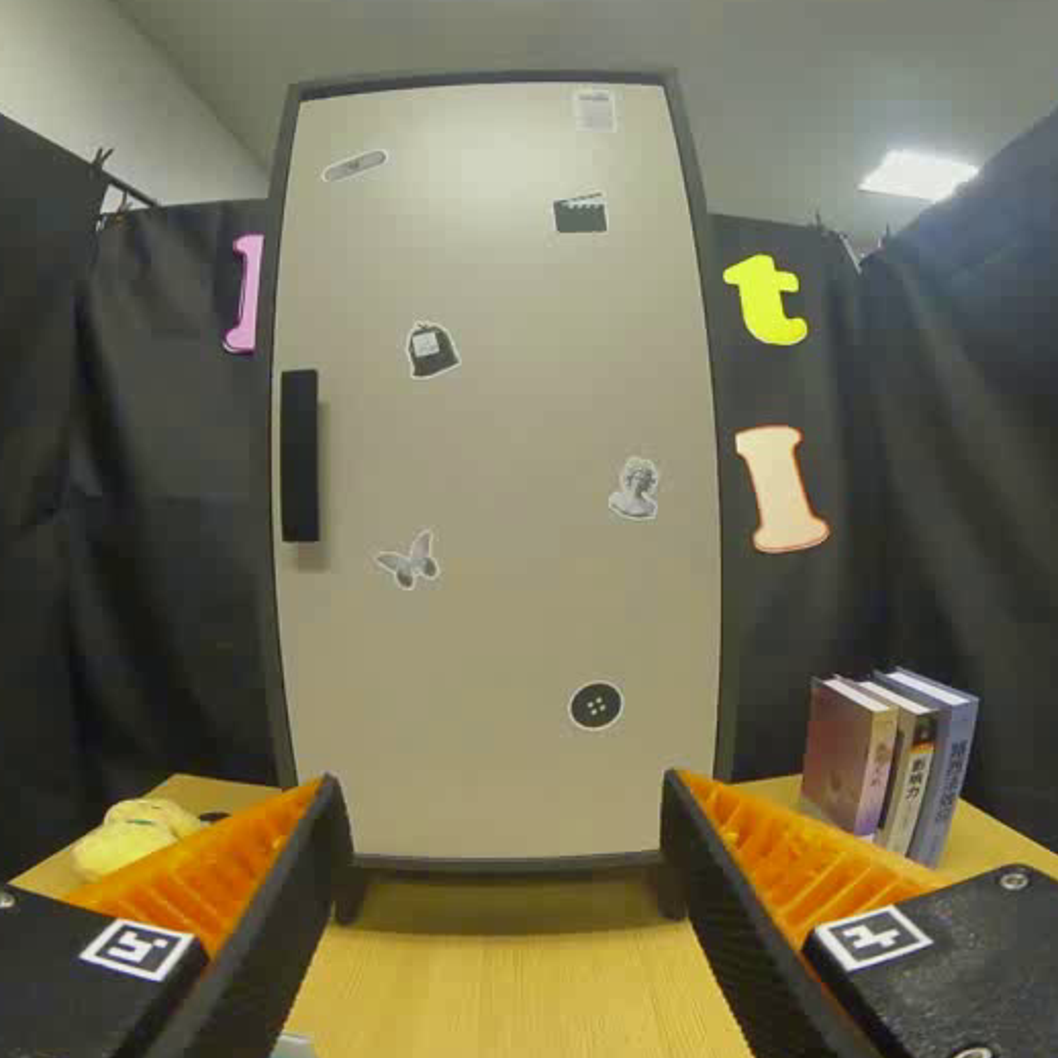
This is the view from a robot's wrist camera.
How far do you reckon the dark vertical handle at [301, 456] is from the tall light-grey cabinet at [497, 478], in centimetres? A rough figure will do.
approx 15 centimetres
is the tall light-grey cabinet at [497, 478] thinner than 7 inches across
No
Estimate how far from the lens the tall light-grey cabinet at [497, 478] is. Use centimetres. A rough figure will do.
Roughly 50 centimetres from the viewpoint.
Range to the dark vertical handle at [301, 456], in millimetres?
I'd estimate 475 millimetres.
